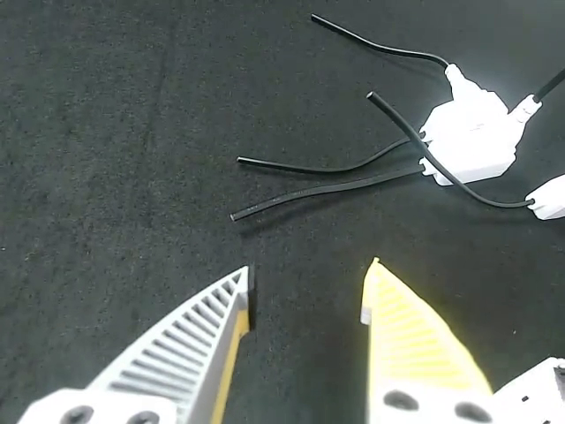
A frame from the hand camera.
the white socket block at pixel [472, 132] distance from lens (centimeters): 25.7
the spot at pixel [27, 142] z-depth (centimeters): 26.0
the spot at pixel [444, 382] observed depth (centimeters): 8.0
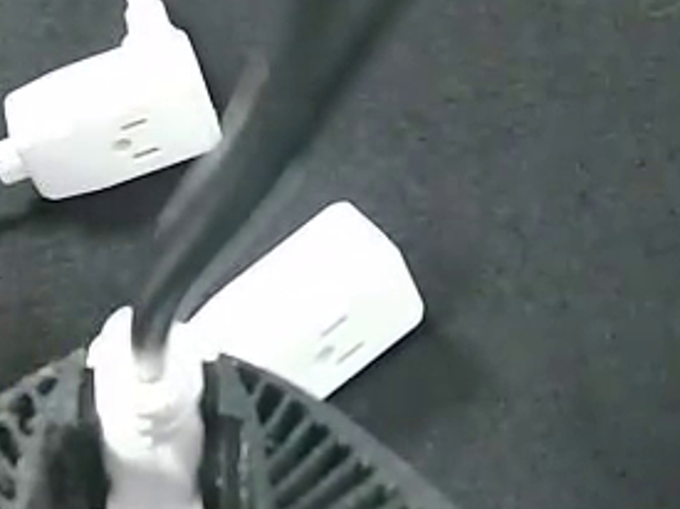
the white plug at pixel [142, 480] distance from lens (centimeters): 12.4
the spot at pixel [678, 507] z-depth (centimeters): 21.4
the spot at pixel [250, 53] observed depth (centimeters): 28.4
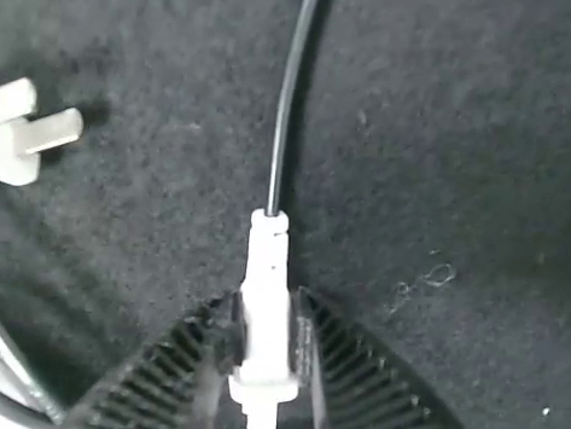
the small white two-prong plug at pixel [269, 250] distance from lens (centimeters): 11.5
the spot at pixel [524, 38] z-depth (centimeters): 10.0
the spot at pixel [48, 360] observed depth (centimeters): 13.6
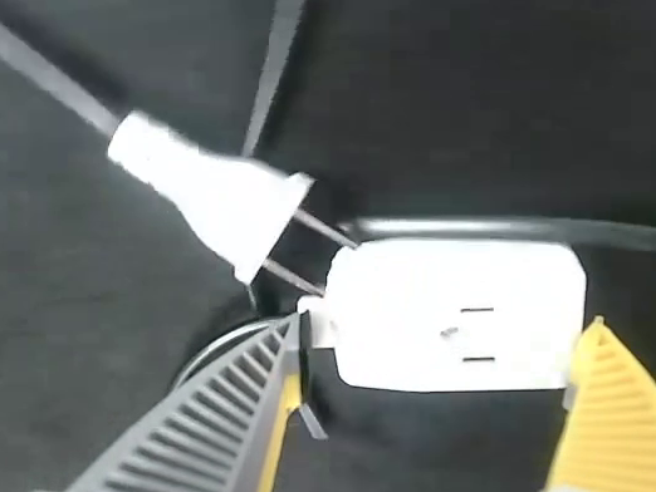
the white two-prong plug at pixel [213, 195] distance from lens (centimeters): 11.1
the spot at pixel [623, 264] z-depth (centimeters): 13.0
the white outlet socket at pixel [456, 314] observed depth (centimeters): 11.5
